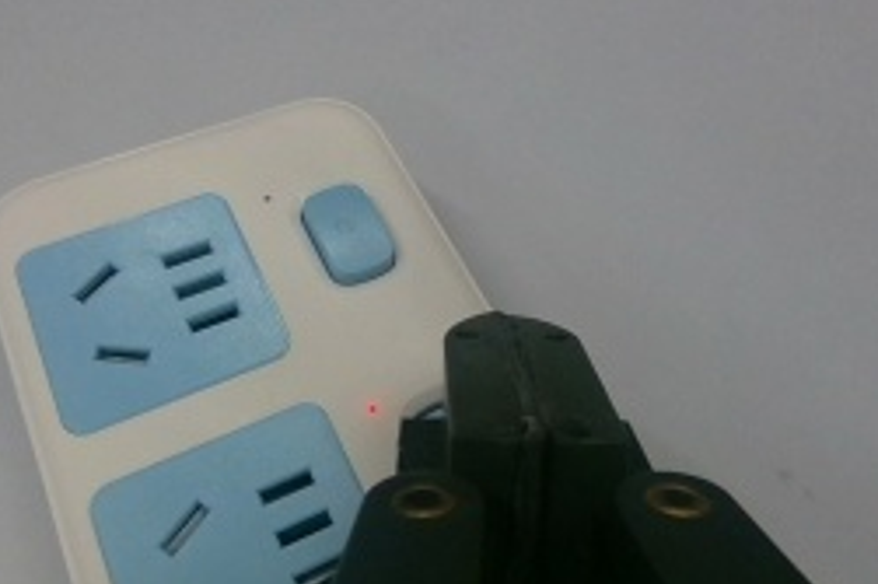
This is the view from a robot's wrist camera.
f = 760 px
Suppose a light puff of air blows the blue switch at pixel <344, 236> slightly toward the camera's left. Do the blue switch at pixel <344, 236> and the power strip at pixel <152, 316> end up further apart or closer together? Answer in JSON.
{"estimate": "closer together"}
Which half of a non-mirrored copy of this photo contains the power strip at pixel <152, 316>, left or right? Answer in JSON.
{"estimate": "left"}
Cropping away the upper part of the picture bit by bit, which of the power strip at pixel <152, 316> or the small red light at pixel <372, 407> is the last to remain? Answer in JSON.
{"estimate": "the small red light"}
